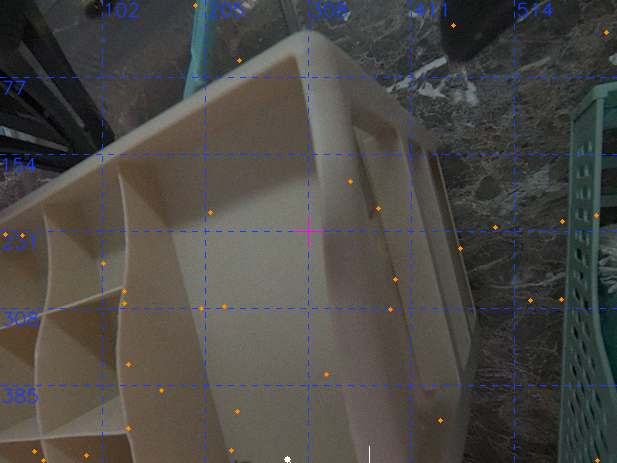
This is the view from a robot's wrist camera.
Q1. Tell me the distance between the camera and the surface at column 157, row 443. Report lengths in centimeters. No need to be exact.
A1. 15 cm

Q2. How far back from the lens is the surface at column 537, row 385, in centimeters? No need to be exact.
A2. 35 cm

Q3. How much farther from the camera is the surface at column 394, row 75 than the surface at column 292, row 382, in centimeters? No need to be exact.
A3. 21 cm

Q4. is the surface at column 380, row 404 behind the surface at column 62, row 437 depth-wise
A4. nope

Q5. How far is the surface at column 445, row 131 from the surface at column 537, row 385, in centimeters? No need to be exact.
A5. 19 cm

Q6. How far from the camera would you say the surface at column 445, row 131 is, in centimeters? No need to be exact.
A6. 37 cm

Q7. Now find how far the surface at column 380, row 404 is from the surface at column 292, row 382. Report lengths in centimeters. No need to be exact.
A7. 7 cm

